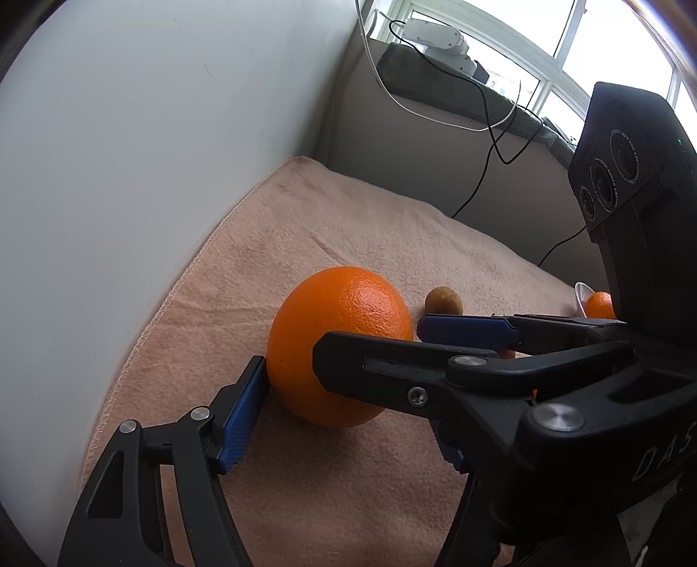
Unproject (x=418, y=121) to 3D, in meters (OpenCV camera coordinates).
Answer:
(0.117, -0.262, 0.346)

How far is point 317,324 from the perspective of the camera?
0.303 ft

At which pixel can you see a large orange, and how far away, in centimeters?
(334, 305), 9.5 centimeters

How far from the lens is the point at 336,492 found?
0.309 feet

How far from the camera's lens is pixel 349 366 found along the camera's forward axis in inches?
2.93

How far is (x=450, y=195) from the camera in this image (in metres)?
0.414

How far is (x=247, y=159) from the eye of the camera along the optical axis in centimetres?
17.3

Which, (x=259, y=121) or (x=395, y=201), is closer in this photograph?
(x=259, y=121)

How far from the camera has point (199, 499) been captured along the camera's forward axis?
3.9 cm

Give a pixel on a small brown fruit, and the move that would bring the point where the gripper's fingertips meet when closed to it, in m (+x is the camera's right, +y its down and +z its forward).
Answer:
(443, 301), offset (0.068, -0.027, 0.042)

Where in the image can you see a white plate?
[582,297]

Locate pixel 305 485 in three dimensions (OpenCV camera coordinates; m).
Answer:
(-0.017, 0.085, 0.093)

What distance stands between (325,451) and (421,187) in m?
0.423

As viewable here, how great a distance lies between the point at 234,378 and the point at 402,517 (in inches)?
4.22

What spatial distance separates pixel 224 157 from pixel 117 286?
0.100m

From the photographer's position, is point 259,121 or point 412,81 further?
point 412,81

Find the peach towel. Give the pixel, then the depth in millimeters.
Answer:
(349, 227), 226 millimeters

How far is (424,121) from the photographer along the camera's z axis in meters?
0.343

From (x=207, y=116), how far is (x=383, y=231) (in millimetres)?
177

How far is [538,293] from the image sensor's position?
0.268 meters

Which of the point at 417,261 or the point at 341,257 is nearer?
the point at 341,257
